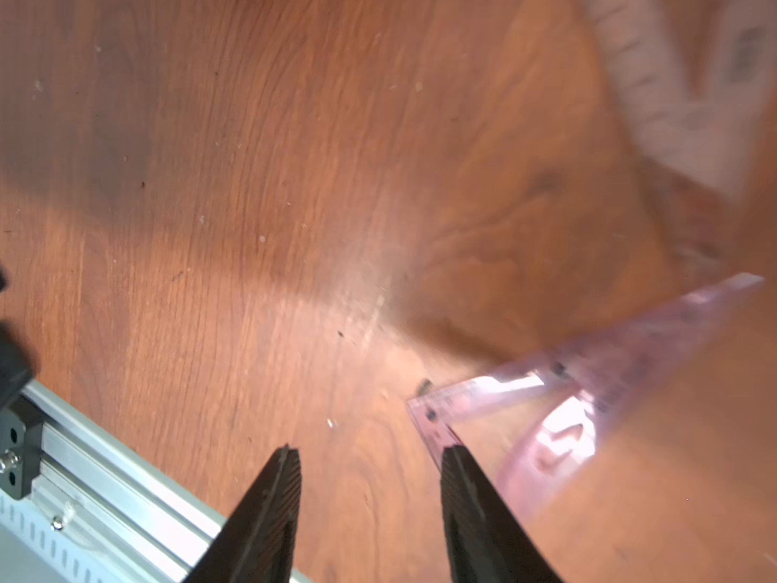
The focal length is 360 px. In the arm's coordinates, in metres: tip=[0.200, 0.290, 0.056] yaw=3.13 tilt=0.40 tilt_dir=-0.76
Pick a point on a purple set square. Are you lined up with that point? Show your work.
Purple set square: pixel (570, 394)
Going straight down, the gripper lands at: (417, 379)
Error right in the image ≈ 0.055 m
Error up in the image ≈ 0.004 m
Image right, in the arm's axes = (cos(yaw), sin(yaw)) = (cos(3.13), sin(3.13)) = (-1.000, 0.012)
Image up, in the arm's axes = (-sin(yaw), cos(yaw)) = (-0.012, -1.000)
Move = error right · image right + error up · image up = 0.055 · (-1.000, 0.012) + 0.004 · (-0.012, -1.000) = (-0.055, -0.003) m
Target = tip + move = (0.200, 0.290) + (-0.055, -0.003) = (0.145, 0.287) m
Distance to move = √((-0.055)² + (-0.003)²) = 0.055 m
Lined up (within 0.02 m)? 0.055 ≥ 0.02, so no
